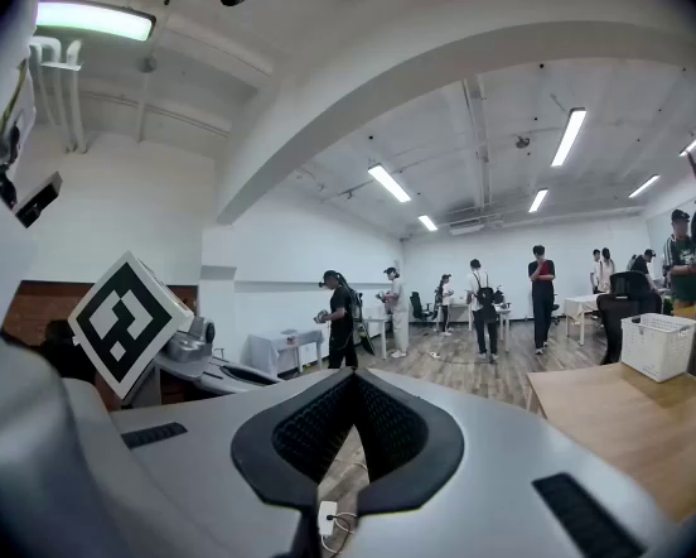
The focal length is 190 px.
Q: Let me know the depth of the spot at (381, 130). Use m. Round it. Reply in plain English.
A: That's 2.1m.
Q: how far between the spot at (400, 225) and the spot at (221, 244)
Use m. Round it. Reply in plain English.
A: Straight line: 4.6m.
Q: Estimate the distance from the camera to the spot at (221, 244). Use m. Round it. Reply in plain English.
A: 1.8m.
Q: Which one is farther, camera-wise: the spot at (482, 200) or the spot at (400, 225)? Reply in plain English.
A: the spot at (400, 225)
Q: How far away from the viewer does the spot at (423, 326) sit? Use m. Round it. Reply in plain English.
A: Depth: 5.3m.
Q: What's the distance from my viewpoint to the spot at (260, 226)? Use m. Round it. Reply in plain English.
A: It's roughly 2.4m from the lens.
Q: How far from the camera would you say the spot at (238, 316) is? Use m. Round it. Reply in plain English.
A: Roughly 2.2m.
